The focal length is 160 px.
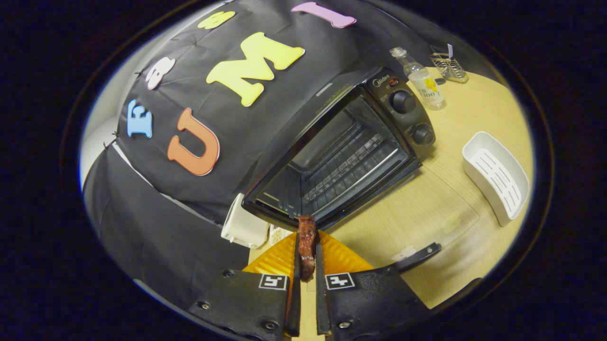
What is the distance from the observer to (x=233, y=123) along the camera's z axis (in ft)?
1.72

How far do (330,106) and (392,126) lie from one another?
0.10m

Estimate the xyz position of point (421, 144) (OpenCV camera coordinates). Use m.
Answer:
(0.192, -0.057, 0.193)

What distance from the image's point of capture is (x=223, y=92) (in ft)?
1.48

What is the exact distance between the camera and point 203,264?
507 millimetres

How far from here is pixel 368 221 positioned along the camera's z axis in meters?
0.26

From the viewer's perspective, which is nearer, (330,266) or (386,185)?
(330,266)

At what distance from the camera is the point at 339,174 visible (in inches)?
13.98

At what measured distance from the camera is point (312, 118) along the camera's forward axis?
187 mm

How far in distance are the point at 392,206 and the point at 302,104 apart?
1.544 feet

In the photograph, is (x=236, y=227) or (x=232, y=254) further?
(x=232, y=254)

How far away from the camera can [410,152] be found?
21.6cm

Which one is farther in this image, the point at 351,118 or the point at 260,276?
the point at 351,118

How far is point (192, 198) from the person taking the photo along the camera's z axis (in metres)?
0.70

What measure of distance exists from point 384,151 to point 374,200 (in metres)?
0.12

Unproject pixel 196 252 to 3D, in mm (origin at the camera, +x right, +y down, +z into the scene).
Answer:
(-567, 454, 532)

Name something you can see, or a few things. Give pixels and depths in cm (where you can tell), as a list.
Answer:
- black electric oven [341, 157]: 39.0 cm
- wire holder [448, 66]
- small bottle [419, 85]
- white slotted tray [497, 175]

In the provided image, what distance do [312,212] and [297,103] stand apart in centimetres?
42.6
